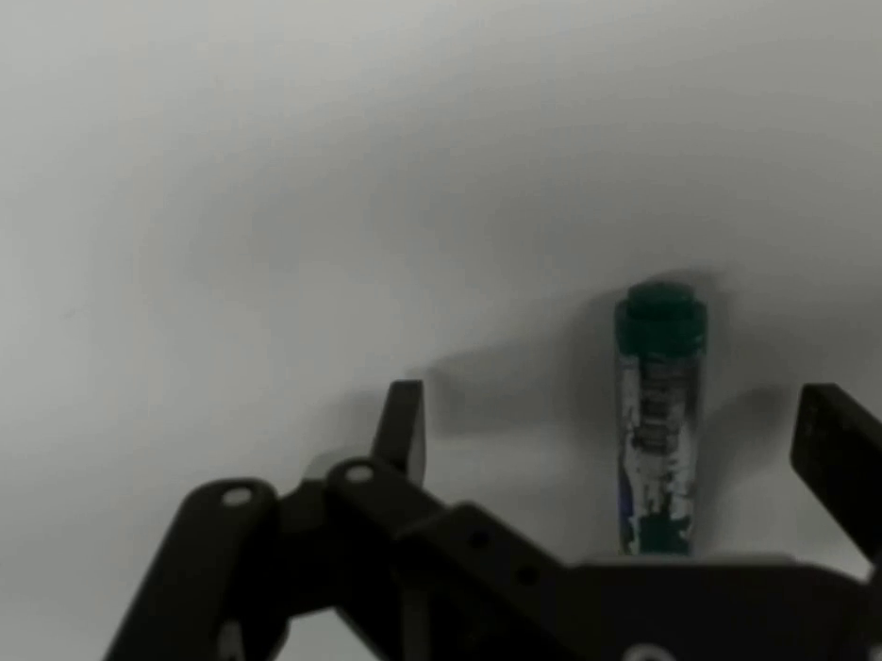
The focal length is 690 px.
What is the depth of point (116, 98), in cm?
14.7
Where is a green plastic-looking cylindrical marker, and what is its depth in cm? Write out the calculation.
Location: (662, 310)
Edges: (619, 417), (698, 417)
Apparent size = 698 - 619 = 79 px
Actual size ≈ 1.7 cm
Distance = focal length * actual size / apparent size = 690 * 1.7 / 79 = 14.8 cm
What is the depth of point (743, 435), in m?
0.170
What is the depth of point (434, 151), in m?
0.149
